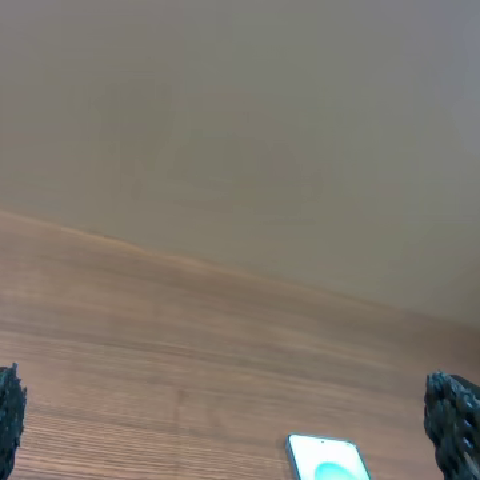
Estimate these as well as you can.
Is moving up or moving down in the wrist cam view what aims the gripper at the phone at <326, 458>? down
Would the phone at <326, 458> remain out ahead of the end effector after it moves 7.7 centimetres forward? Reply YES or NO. YES
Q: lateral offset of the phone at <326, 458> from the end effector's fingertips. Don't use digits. eight centimetres right
